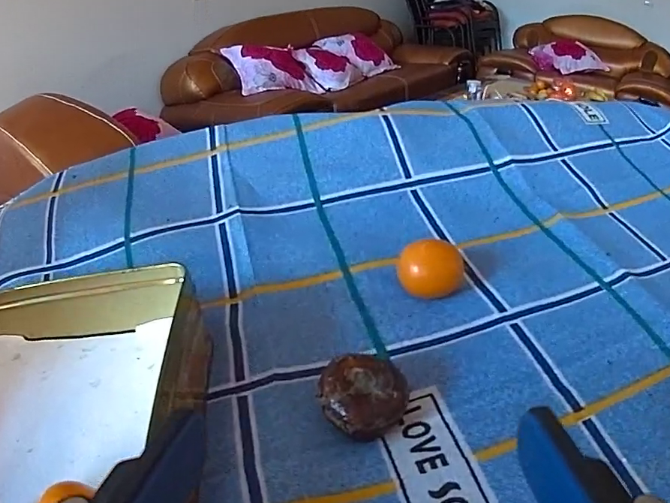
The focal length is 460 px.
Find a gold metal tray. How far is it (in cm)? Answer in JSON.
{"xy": [100, 304], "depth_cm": 24.4}
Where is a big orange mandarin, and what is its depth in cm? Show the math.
Pixel: (430, 267)
Edges: (397, 268), (463, 268)
Span in pixels = 463 − 397 = 66 px
Physical span ≈ 4.0 cm
Distance = focal length × physical span / span in pixels = 460 × 4.0 / 66 = 27.9 cm
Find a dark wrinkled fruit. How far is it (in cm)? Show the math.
Pixel: (363, 389)
Edges: (325, 367), (398, 420)
Span in pixels = √((398 − 325)² + (420 − 367)²) = 90 px
Physical span ≈ 4.0 cm
Distance = focal length × physical span / span in pixels = 460 × 4.0 / 90 = 20.4 cm
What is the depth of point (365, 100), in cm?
234.9
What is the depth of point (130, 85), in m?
2.16
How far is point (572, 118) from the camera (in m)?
0.41
